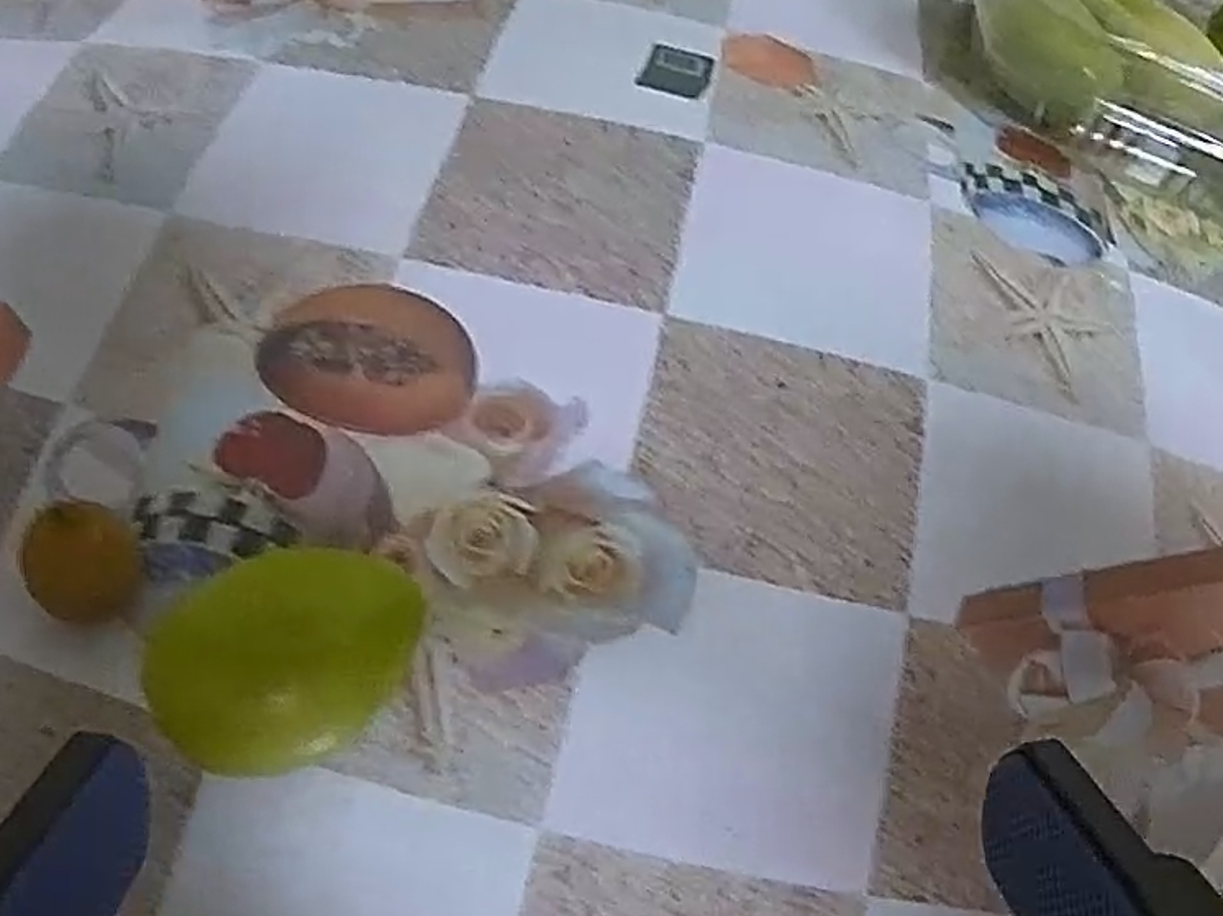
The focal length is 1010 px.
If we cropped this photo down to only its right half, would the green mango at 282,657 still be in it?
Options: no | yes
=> no
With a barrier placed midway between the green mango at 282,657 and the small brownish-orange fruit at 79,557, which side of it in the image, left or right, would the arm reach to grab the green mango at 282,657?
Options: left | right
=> right
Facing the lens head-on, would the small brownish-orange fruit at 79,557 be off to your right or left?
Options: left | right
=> right
